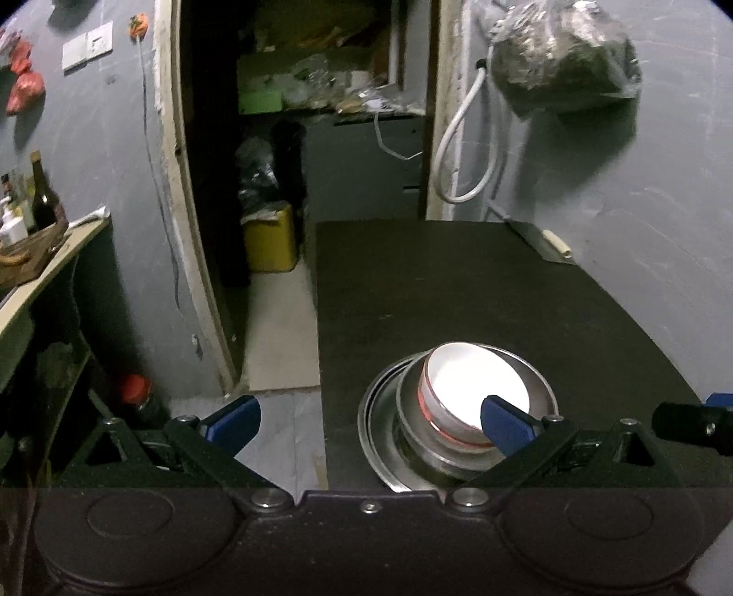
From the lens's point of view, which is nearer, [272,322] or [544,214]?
[544,214]

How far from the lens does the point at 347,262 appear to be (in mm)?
525

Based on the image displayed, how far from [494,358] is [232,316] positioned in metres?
1.521

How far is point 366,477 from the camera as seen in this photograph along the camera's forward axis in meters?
0.251

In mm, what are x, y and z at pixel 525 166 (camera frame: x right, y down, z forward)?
(363, -347, 686)

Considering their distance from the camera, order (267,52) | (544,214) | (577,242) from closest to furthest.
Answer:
(577,242) < (544,214) < (267,52)

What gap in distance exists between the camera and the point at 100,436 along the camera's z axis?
0.070 meters

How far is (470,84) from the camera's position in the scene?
705 millimetres

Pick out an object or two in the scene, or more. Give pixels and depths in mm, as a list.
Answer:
- dark counter [458, 284]: 482 mm
- wide steel plate [382, 428]: 261 mm
- white bowl [474, 391]: 233 mm
- steel bowl [541, 404]: 241 mm

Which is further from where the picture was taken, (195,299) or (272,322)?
(272,322)

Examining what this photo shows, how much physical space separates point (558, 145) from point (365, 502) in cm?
73.9

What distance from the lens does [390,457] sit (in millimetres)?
238

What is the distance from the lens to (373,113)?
1126 mm

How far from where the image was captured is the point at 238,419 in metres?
0.120

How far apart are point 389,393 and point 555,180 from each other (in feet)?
1.931

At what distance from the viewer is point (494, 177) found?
82.8 cm

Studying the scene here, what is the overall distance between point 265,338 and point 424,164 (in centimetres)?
99.3

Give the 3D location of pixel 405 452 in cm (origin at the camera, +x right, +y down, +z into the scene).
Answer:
(2.6, 10.2, 23.7)
